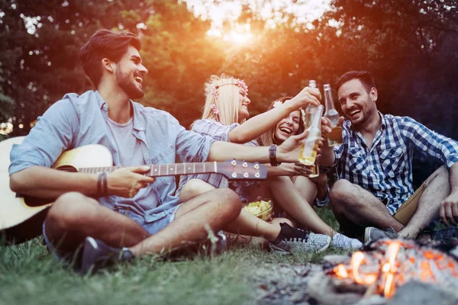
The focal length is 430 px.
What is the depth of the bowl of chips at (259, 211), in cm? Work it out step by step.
Edge pixels: (243, 208), (272, 208)
True size ≈ 24.9 cm
Apparent size = 272 − 243 = 29 px
Depth = focal length × true size / apparent size = 430 × 24.9 / 29 = 369.2 cm
